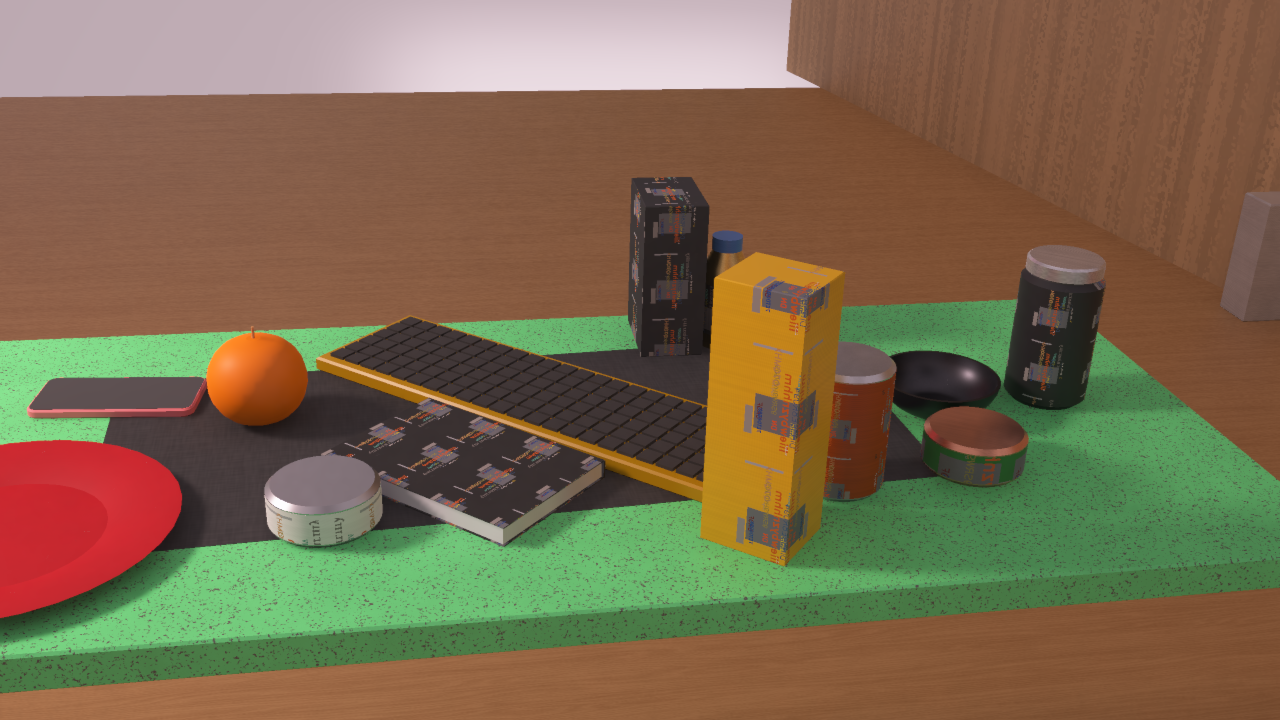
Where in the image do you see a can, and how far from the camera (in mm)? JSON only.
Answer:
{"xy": [974, 446], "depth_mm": 1063}

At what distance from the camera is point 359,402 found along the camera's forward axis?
3.876ft

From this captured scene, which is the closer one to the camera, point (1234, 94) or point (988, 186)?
point (1234, 94)

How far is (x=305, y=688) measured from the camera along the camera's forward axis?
1970mm

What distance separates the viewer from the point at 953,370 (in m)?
1.231

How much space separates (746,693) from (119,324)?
1943mm

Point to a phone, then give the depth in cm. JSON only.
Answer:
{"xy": [118, 397], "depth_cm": 115.9}

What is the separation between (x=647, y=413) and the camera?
1.140 m

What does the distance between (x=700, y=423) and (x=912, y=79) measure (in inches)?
163.22

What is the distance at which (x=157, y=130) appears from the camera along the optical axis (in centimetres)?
478.2

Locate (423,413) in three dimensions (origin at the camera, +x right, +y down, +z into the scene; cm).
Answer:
(-18.5, 4.6, 112.9)

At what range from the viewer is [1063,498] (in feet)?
3.481

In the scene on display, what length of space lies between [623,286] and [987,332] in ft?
7.141

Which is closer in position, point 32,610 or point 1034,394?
point 32,610

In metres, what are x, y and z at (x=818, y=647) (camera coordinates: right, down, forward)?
(0.284, 0.457, 2.096)

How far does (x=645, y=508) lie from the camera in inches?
40.51

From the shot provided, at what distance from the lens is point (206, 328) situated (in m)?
3.173

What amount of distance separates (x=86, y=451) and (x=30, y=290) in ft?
8.420

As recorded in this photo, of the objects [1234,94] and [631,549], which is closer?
[631,549]
